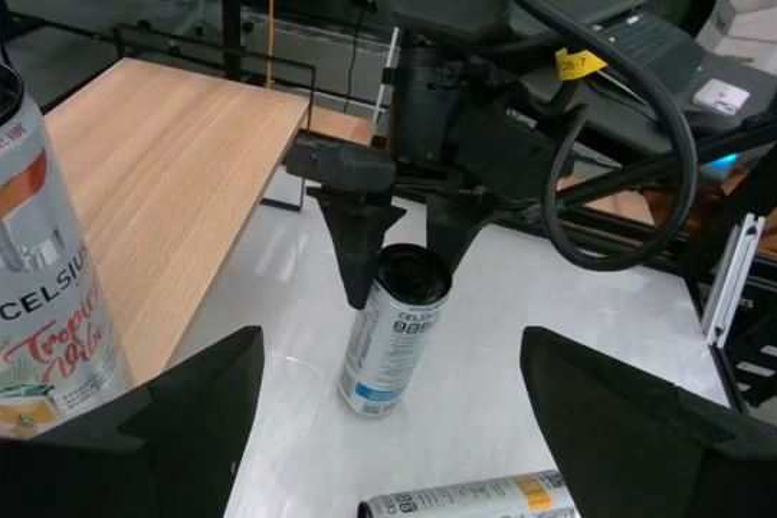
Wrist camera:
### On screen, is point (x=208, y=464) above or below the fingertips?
below

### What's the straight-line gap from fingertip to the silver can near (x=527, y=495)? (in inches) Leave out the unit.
10.6

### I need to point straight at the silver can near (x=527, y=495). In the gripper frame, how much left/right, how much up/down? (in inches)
right 4.4 / down 7.9

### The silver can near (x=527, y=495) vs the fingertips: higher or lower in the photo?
lower

